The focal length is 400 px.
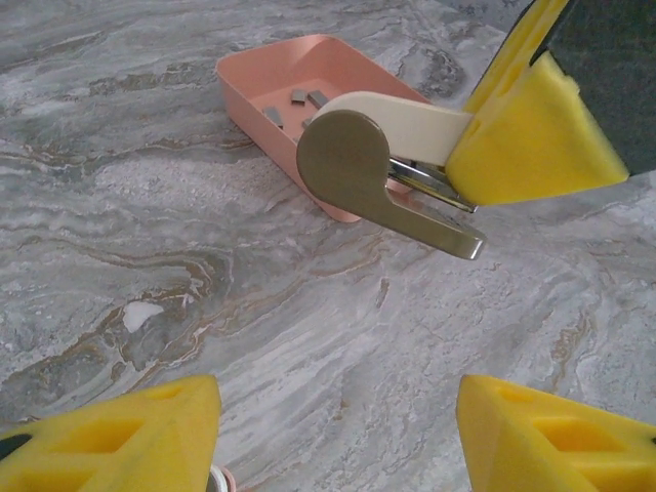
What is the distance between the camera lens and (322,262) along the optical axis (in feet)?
0.90

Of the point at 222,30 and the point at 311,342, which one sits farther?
the point at 222,30

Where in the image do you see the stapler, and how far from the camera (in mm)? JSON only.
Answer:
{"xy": [359, 154], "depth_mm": 109}

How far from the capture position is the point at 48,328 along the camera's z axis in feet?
0.72

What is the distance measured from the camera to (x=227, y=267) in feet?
0.85

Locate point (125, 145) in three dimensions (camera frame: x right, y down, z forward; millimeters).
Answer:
(-164, -80, 315)

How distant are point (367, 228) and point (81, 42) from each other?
0.35m

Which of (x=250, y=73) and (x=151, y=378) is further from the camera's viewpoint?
(x=250, y=73)

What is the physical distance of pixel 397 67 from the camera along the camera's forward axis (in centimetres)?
44.9

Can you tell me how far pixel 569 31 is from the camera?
8.5 cm

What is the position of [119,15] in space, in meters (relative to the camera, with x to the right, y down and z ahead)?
(-0.234, -0.253, 0.435)

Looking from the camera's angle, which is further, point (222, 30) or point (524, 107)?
point (222, 30)

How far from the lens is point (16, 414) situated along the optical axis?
19.3 cm

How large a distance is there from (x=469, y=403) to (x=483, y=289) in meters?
0.21

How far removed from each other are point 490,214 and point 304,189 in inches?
5.94

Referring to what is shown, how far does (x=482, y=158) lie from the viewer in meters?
0.10

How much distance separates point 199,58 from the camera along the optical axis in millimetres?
405

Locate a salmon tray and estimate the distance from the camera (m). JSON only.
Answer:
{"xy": [267, 72], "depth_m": 0.365}

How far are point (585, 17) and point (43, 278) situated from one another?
11.08 inches
